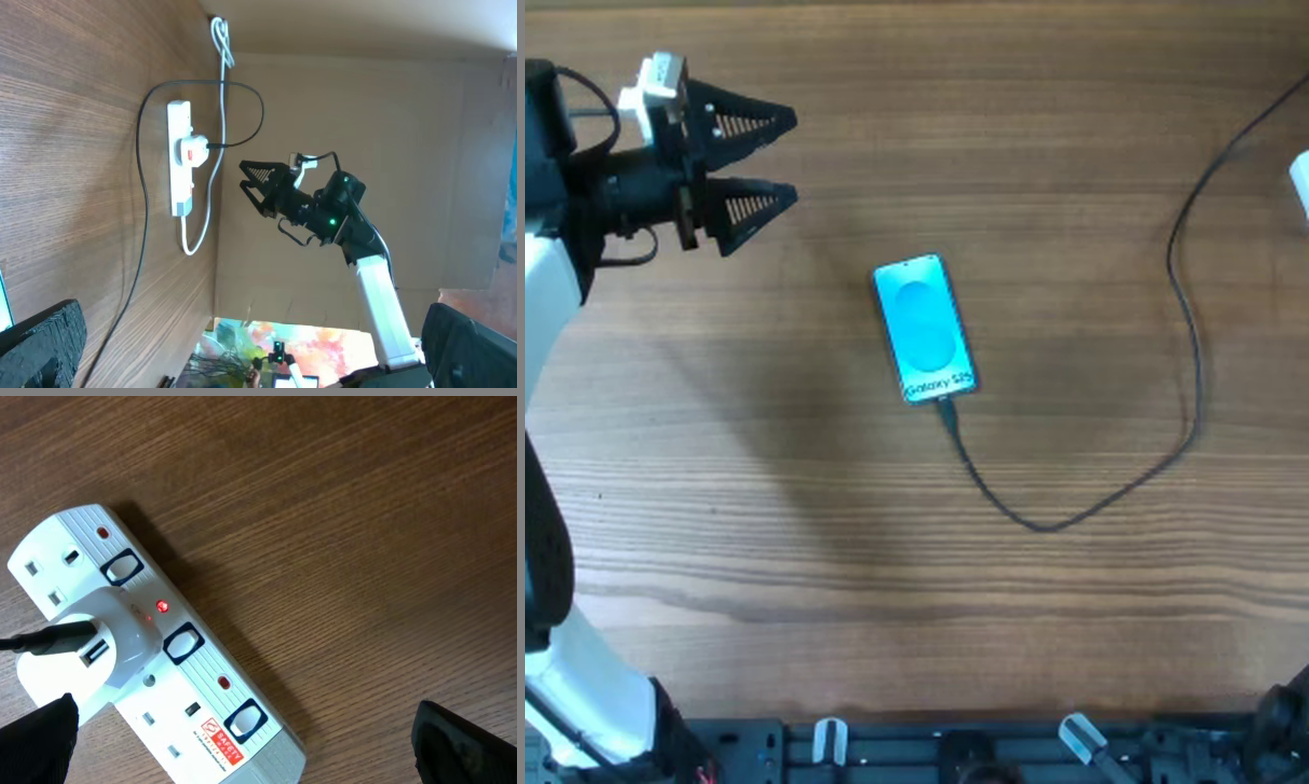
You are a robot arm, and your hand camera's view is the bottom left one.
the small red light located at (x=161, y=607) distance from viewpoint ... 194 mm
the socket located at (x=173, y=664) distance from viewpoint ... 189 mm
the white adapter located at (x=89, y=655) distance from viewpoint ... 151 mm
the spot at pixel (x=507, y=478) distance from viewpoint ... 199 mm
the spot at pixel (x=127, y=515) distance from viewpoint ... 216 mm
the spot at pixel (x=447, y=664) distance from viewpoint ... 202 mm
